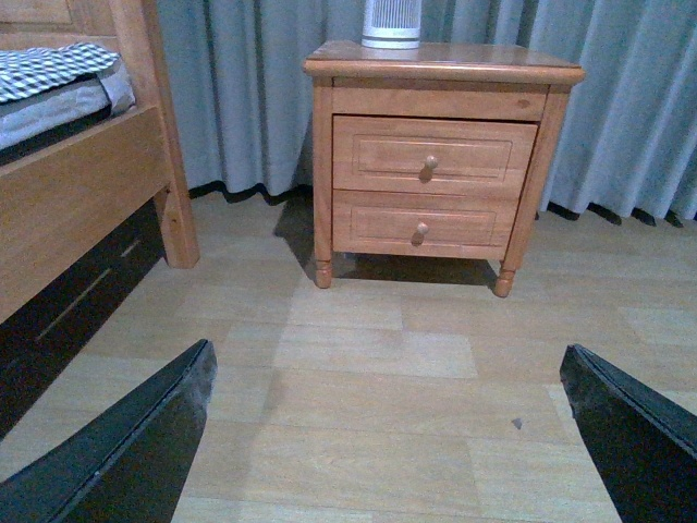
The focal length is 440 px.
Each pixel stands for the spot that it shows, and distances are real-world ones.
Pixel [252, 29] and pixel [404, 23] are forty-four centimetres apart.
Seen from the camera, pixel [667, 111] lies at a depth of one hundred ten centimetres.
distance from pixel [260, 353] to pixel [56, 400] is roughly thirty-four centimetres
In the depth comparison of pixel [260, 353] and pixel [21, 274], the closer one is pixel [21, 274].
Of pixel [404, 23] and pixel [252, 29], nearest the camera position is pixel [404, 23].
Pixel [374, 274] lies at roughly one hundred seven centimetres from the camera.
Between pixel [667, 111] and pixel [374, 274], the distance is eighty-six centimetres.
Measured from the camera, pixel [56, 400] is seventy centimetres away.
